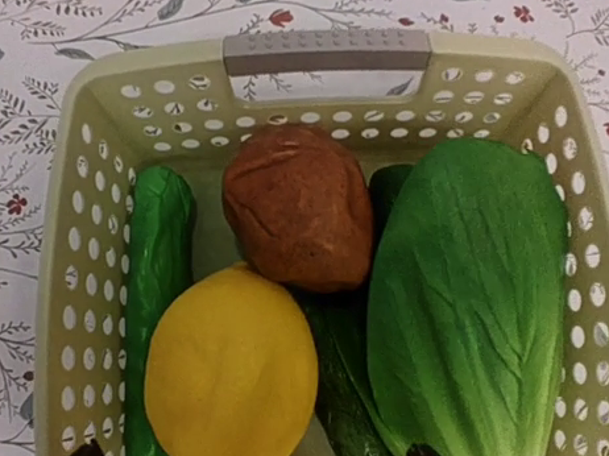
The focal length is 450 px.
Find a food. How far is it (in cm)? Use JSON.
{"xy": [297, 195], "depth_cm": 15.6}
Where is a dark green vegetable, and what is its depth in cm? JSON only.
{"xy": [465, 298], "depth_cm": 14.0}
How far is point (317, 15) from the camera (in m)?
0.260
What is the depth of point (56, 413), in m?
0.138
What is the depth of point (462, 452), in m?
0.136
